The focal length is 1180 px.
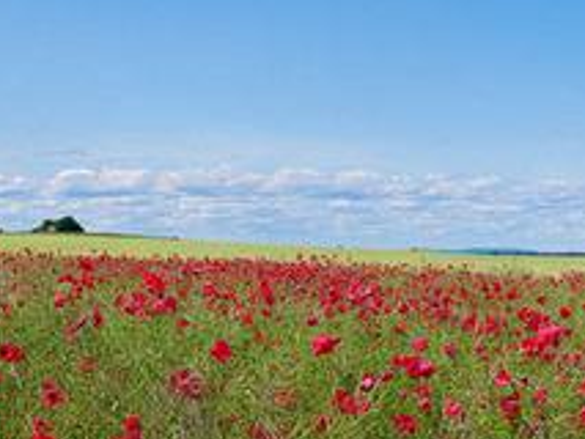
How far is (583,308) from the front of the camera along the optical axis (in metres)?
9.50

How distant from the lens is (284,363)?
16.3 feet

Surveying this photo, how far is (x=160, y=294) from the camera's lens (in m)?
6.62

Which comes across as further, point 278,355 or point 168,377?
point 278,355

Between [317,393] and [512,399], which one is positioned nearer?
[512,399]

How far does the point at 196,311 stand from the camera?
6.91 meters

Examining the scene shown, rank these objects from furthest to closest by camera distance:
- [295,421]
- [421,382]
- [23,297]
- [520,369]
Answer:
[23,297], [520,369], [421,382], [295,421]

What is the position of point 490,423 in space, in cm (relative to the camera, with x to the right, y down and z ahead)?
(66, 71, 433)

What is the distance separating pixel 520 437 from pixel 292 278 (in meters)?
6.91

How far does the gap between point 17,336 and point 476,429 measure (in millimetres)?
2687

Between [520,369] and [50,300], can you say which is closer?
[520,369]

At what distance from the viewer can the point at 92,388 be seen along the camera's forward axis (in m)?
4.14

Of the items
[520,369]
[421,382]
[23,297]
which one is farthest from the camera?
[23,297]

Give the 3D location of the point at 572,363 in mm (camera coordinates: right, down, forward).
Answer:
(1201, 642, 5581)

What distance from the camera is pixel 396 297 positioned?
8.83 metres

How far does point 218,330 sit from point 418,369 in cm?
257

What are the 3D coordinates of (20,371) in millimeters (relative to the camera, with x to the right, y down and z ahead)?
(-1122, 634, 4785)

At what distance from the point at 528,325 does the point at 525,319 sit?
164mm

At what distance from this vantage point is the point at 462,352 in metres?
6.32

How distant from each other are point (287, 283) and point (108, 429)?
6.32 meters

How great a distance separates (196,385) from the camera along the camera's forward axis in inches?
129

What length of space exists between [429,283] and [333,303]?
3418mm

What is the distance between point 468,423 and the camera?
3642 mm
